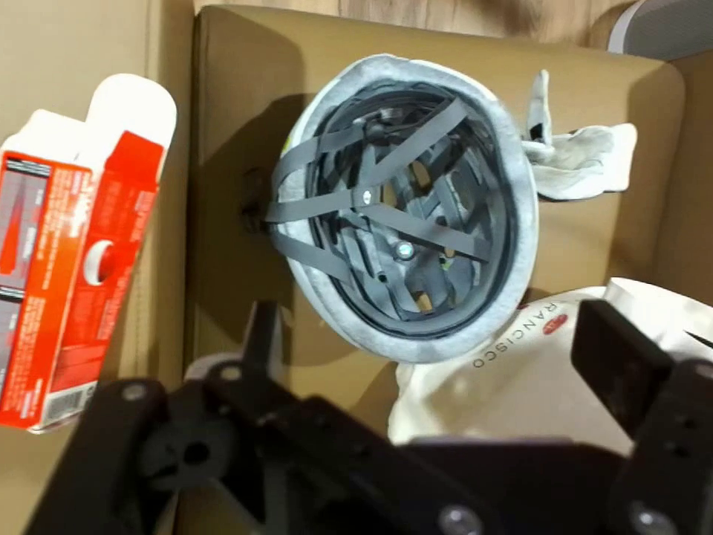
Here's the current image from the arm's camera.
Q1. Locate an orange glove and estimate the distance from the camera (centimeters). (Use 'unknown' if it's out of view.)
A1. unknown

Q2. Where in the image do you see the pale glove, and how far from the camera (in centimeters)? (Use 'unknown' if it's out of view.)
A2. (x=581, y=163), 57 centimeters

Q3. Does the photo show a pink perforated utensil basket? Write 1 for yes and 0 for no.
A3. 0

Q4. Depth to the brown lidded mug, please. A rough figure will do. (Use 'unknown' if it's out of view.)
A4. unknown

